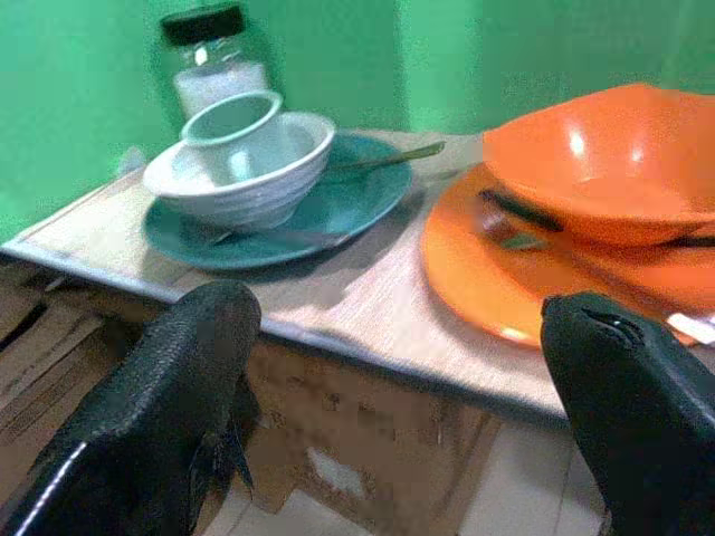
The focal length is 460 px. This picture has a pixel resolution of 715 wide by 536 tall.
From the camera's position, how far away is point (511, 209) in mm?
326

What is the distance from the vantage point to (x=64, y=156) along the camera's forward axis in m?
0.483

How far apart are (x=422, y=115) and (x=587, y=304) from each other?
45.7 cm

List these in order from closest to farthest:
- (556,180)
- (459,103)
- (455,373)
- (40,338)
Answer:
1. (455,373)
2. (556,180)
3. (459,103)
4. (40,338)

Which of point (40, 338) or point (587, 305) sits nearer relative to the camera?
point (587, 305)

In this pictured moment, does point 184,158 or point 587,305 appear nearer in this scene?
point 587,305

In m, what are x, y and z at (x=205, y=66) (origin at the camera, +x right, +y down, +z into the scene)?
(-0.172, -0.223, 0.497)

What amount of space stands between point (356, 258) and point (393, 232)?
38 mm

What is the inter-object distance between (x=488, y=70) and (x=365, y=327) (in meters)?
0.311

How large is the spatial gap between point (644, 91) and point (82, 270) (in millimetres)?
483

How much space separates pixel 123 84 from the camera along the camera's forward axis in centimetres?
51.1

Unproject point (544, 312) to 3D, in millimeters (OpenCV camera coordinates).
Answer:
(40, 9, 100)

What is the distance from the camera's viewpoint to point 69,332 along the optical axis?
0.586 metres

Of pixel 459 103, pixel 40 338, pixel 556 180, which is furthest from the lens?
pixel 40 338

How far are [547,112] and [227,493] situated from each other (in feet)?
2.849

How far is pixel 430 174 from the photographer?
0.421 m

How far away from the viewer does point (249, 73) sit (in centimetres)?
52.0

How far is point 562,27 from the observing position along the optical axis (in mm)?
395

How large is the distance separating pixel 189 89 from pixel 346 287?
1.138 ft

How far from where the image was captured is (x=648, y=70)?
15.19 inches

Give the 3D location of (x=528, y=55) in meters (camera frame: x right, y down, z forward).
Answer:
(0.157, -0.200, 0.422)

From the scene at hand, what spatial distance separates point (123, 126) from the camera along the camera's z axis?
523mm
